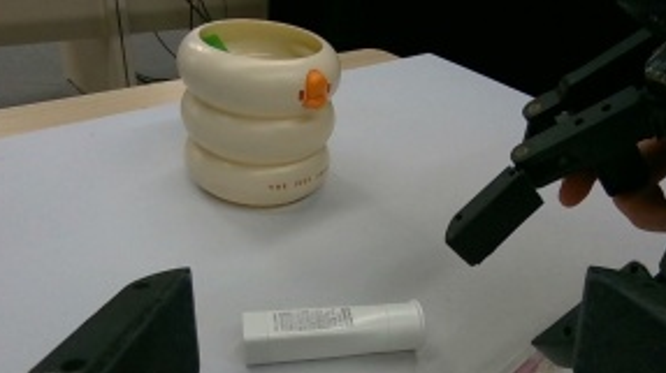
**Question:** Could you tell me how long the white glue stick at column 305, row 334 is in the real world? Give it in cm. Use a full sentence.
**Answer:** At full length, the white glue stick at column 305, row 334 measures close to 8.7 centimetres.

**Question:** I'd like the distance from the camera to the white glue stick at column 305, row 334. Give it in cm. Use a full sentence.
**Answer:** The depth of the white glue stick at column 305, row 334 is 23.7 centimetres.

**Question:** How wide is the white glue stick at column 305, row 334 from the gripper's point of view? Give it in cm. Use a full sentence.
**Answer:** The true width of the white glue stick at column 305, row 334 is 2.4 centimetres.

